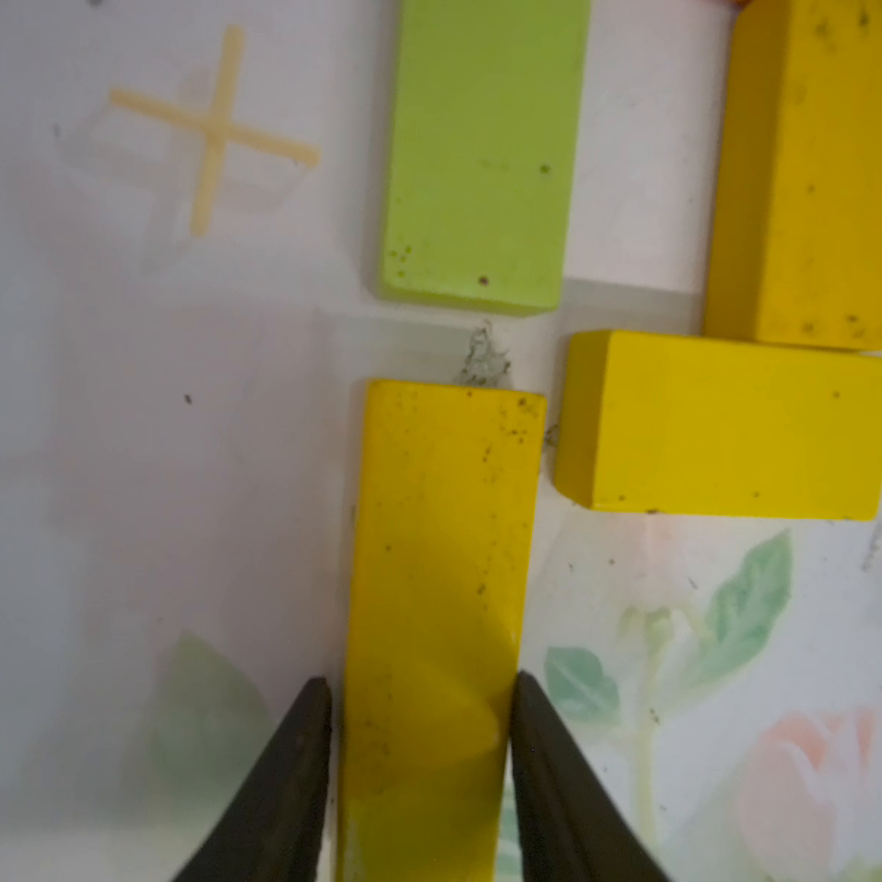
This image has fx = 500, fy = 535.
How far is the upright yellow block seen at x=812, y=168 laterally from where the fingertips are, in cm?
Right: 6.8 cm
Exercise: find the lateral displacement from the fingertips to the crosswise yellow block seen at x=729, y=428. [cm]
Right: 5.5 cm
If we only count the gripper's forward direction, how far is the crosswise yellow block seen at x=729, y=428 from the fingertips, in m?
Approximately 0.017 m
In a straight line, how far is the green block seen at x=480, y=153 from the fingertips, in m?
Approximately 0.093 m
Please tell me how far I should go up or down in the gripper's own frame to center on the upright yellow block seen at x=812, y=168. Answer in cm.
Up: 8.7 cm
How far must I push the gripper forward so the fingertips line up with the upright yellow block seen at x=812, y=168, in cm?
Approximately 3.4 cm
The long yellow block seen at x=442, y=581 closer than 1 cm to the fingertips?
No
